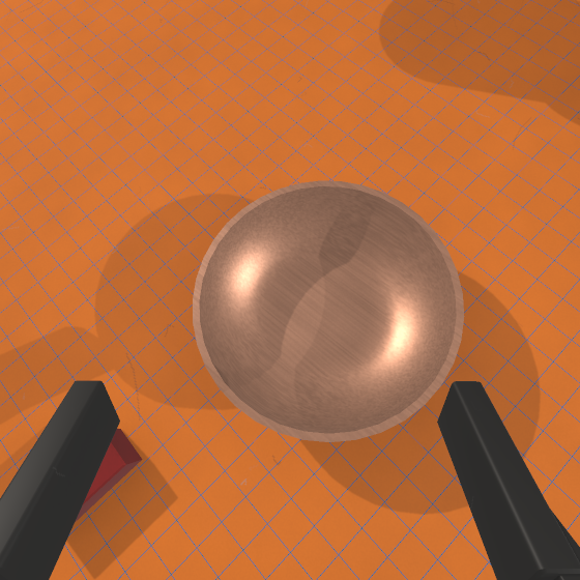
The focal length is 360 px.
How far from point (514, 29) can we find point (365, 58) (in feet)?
0.31

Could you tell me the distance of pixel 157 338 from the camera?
0.588 feet

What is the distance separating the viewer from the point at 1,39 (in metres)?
0.25

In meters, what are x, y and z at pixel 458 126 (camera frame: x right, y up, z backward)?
(0.095, 0.092, -0.204)

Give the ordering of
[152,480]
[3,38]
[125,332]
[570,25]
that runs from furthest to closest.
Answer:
[3,38] → [570,25] → [125,332] → [152,480]

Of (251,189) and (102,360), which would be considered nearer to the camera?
(102,360)

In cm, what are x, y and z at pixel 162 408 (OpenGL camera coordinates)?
(-6.0, -5.6, -16.9)

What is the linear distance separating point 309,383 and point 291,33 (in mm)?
221

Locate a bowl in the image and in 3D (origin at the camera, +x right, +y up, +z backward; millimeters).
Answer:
[327,311], at (18, -10, -173)

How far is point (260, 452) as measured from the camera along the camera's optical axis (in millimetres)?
160

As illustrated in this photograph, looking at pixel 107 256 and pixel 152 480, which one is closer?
pixel 152 480

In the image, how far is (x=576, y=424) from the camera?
6.09 inches

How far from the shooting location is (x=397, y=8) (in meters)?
0.23

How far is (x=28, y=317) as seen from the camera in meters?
0.19

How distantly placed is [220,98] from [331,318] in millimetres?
154

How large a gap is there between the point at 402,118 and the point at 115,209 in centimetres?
17.2

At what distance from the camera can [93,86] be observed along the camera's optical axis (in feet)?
0.76

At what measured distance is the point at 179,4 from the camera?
0.817 feet
